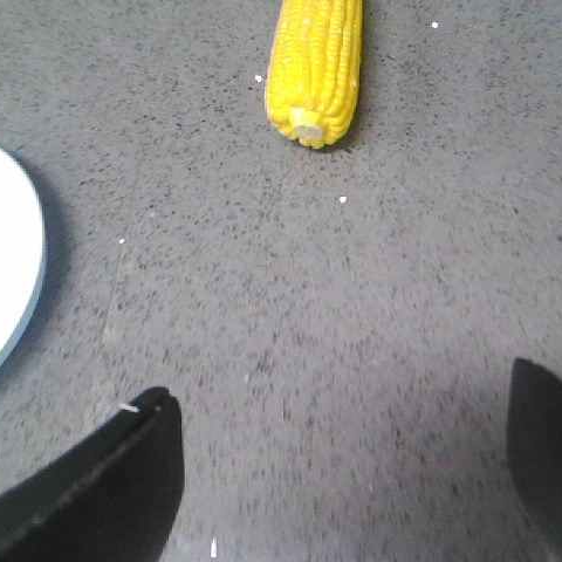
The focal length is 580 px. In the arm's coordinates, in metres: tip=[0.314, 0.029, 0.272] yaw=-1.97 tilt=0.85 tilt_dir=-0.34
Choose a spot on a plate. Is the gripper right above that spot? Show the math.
Plate: pixel (6, 258)
Spot straight below the gripper: (375, 507)
Error right in the picture ≈ -0.192 m
Error up in the picture ≈ 0.125 m
Picture right, in the arm's axes = (cos(yaw), sin(yaw)) = (cos(-1.97), sin(-1.97)) = (-0.389, -0.921)
Picture up, in the arm's axes = (-sin(yaw), cos(yaw)) = (0.921, -0.389)
Move = error right × picture right + error up × picture up = -0.192 × (-0.389, -0.921) + 0.125 × (0.921, -0.389) = (0.190, 0.128) m
New position = tip + move = (0.314, 0.029) + (0.190, 0.128) = (0.504, 0.157) m
Distance to move = √(0.190² + 0.128²) = 0.229 m
Lined up (within 0.02 m)? 0.229 ≥ 0.02, so no
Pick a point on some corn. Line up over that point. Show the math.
Corn: pixel (315, 53)
Spot straight below the gripper: (375, 507)
Error right in the picture ≈ -0.022 m
Error up in the picture ≈ 0.225 m
Picture right, in the arm's axes = (cos(yaw), sin(yaw)) = (cos(-1.97), sin(-1.97)) = (-0.389, -0.921)
Picture up, in the arm's axes = (-sin(yaw), cos(yaw)) = (0.921, -0.389)
Move = error right × picture right + error up × picture up = -0.022 × (-0.389, -0.921) + 0.225 × (0.921, -0.389) = (0.216, -0.067) m
New position = tip + move = (0.314, 0.029) + (0.216, -0.067) = (0.530, -0.038) m
Distance to move = √(0.216² + (-0.067)²) = 0.226 m
Lined up to begin with (within 0.02 m)? 0.226 ≥ 0.02, so no
